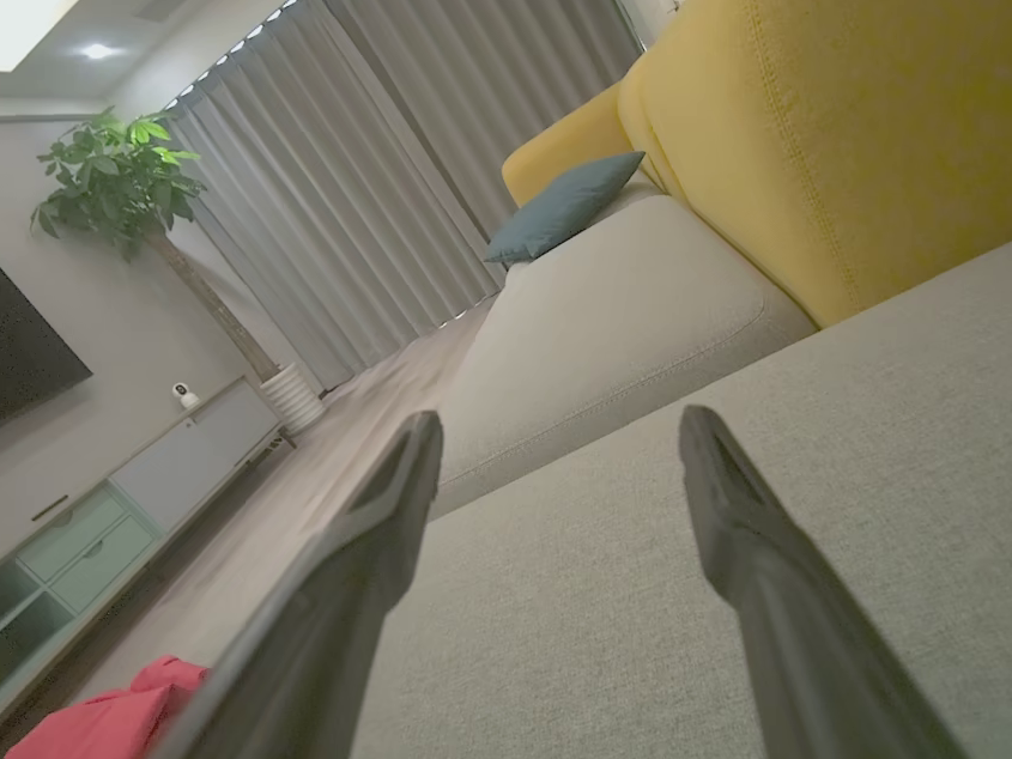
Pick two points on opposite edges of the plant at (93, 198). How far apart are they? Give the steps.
Actual span ≈ 77.9 cm
Edge pixels: (44, 230), (175, 146)
Apparent span = √((175 - 44)² + (230 - 146)²) = 156 px
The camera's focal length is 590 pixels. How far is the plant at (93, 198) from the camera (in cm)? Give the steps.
Distance from the camera = focal length × actual span / apparent span = 590 × 77.9 / 156 = 294.6 cm
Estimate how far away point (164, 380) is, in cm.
310.3
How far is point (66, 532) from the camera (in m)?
2.026
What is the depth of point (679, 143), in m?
1.105
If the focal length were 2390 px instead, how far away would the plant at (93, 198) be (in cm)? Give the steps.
Distance from the camera = focal length × actual span / apparent span = 2390 × 77.9 / 156 = 1193.5 cm
